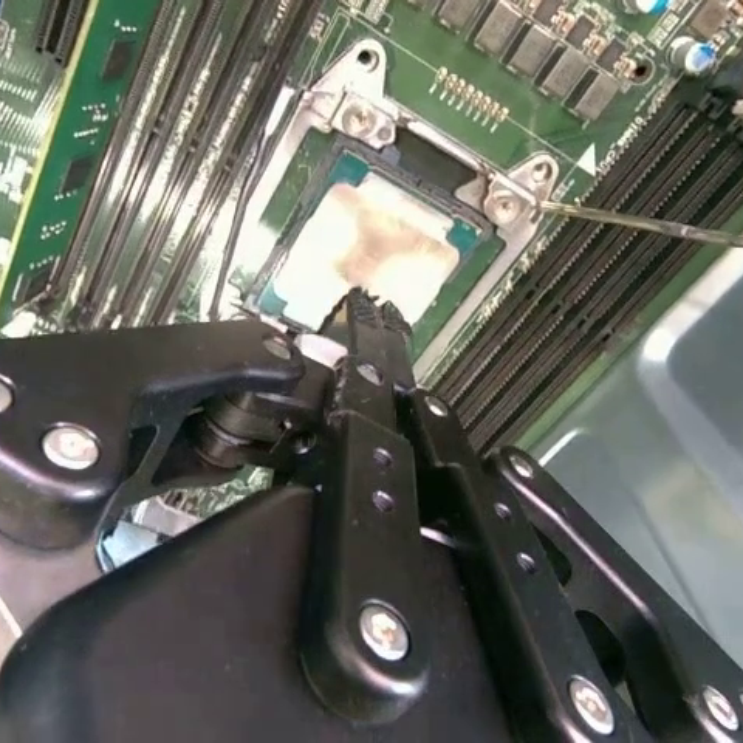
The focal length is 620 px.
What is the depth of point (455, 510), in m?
0.095
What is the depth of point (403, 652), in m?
0.061
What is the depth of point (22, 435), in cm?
6.6
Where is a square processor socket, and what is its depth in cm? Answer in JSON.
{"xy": [373, 236], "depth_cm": 17.0}
